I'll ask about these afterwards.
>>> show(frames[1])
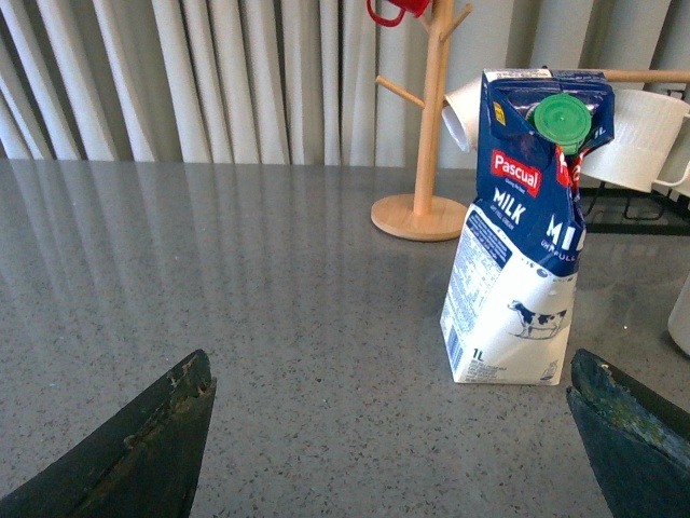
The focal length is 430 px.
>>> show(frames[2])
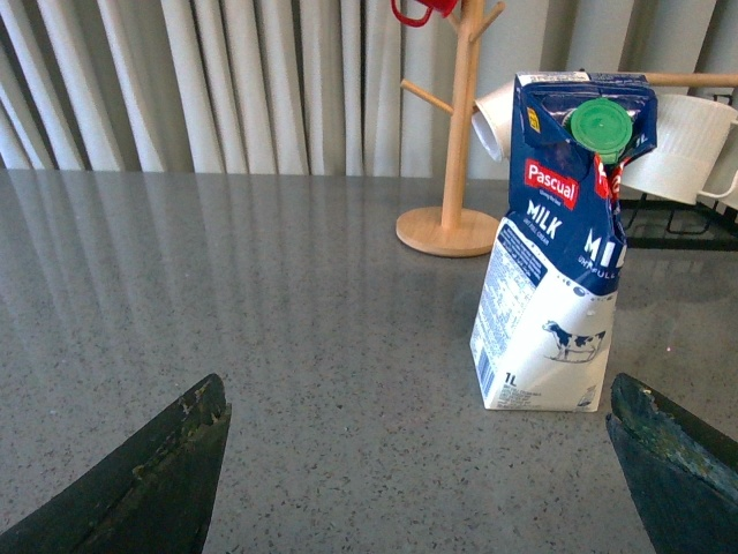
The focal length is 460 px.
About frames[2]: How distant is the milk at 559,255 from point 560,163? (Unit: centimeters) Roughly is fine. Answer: Roughly 5 centimetres.
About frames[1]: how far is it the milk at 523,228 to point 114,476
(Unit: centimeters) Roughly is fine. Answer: The distance is about 23 centimetres.
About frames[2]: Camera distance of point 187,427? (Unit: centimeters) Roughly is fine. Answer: Depth: 8 centimetres.
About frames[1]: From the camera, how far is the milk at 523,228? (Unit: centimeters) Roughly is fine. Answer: It's roughly 25 centimetres from the lens.
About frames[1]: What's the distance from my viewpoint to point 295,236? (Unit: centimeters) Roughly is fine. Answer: About 51 centimetres from the camera.
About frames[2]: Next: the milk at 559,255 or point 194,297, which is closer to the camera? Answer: Should be the milk at 559,255.
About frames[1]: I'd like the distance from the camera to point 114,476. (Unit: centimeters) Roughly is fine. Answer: Roughly 6 centimetres.
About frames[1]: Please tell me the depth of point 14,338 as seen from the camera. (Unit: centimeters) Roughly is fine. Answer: Around 33 centimetres.
